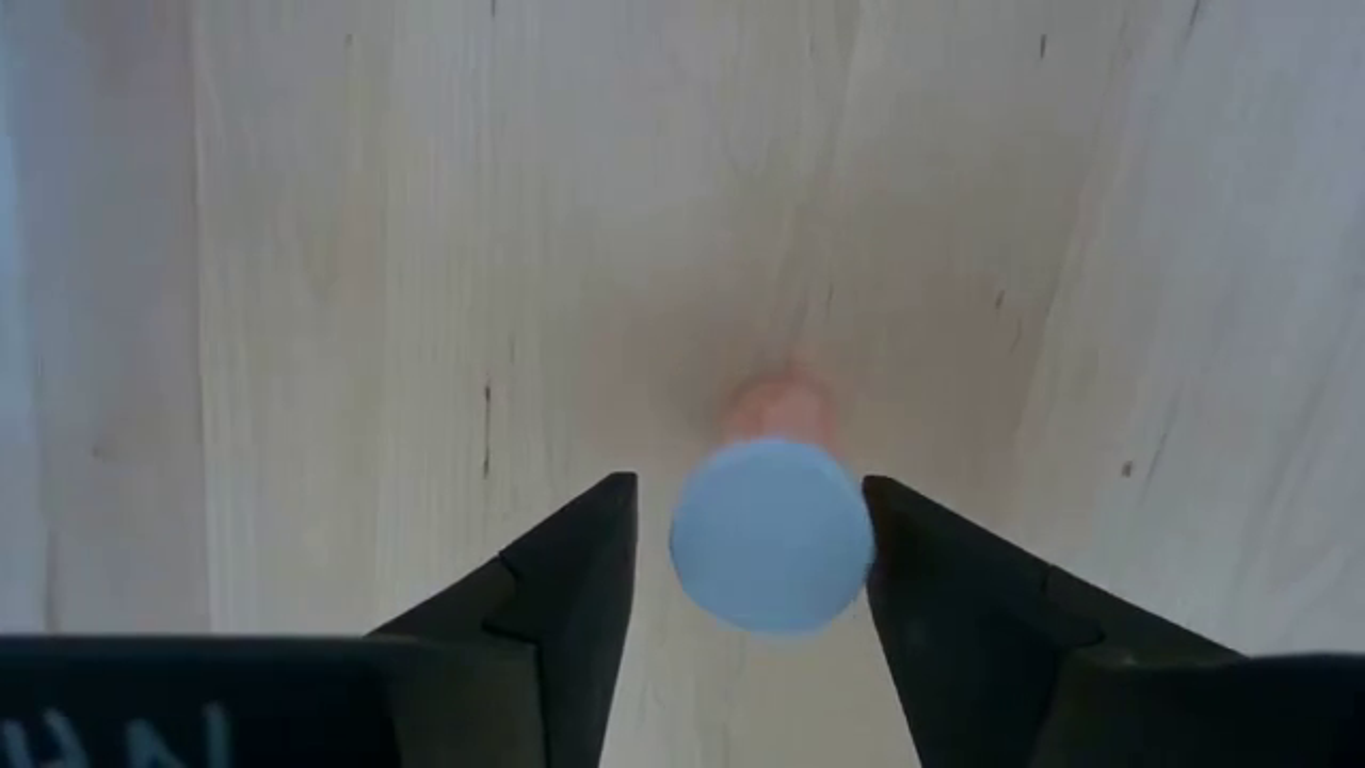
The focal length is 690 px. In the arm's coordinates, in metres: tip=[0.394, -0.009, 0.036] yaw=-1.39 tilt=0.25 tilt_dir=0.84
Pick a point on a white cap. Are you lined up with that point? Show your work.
White cap: pixel (773, 532)
Going straight down, the gripper lands at: (753, 510)
Gap right in the image: about 0.004 m
Gap up in the image: about 0.003 m
Image right, in the arm's axes = (cos(yaw), sin(yaw)) = (cos(-1.39), sin(-1.39)) = (0.180, -0.984)
Image up, in the arm's axes = (-sin(yaw), cos(yaw)) = (0.984, 0.180)
Move = gap right * image right + gap up * image up = 0.004 * (0.180, -0.984) + 0.003 * (0.984, 0.180) = (0.004, -0.003) m
Goal = tip + move = (0.394, -0.009) + (0.004, -0.003) = (0.398, -0.012) m
Distance to move = sqrt(0.004^2 + (-0.003)^2) = 0.005 m
Lined up (within 0.02 m)? 0.005 < 0.02, so yes
